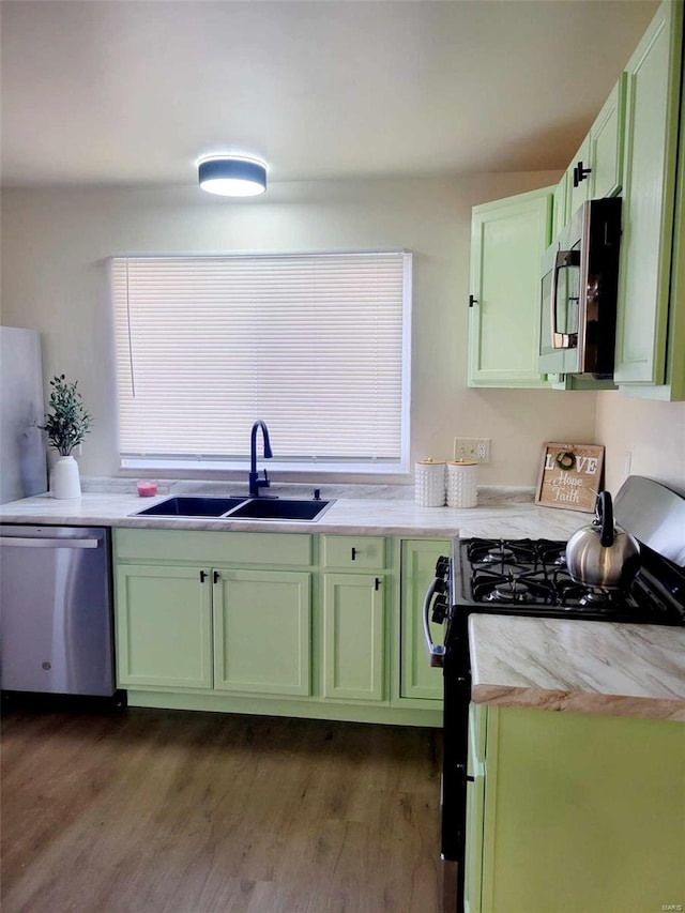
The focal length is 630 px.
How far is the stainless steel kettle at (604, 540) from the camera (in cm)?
156.8
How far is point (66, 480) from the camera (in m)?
3.004
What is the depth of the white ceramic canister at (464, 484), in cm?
280.7
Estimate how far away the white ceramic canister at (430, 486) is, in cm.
282.0
